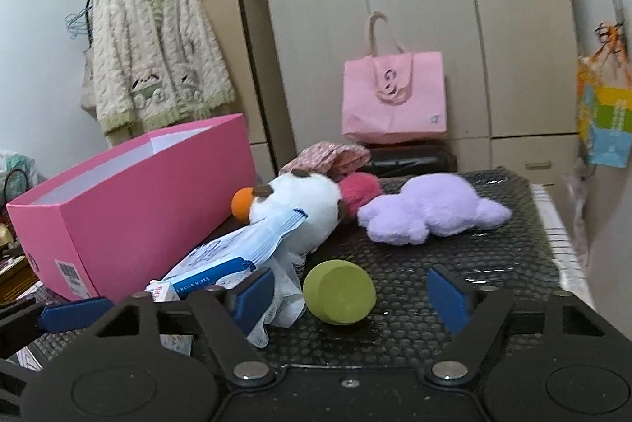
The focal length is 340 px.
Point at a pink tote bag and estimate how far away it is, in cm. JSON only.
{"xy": [393, 96], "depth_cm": 96.1}
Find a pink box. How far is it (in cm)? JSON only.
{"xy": [105, 227], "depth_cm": 22.0}
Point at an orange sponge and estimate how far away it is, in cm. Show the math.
Position in the image: (240, 207)
Edges: (238, 220), (245, 187)
Size in the image = sqrt((245 - 238)^2 + (220 - 187)^2) = 34 px
Real size ≈ 3.6 cm
Depth = focal length * real size / size in the image = 340 * 3.6 / 34 = 36.0 cm
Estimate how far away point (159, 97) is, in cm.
98.1
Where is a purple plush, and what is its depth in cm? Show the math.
Position in the image: (440, 204)
Edges: (358, 223), (480, 197)
Size in the image = sqrt((480 - 358)^2 + (223 - 197)^2) = 125 px
Real size ≈ 10.5 cm
Depth = focal length * real size / size in the image = 340 * 10.5 / 125 = 28.6 cm
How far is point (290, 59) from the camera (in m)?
1.105
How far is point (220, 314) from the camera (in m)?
0.079
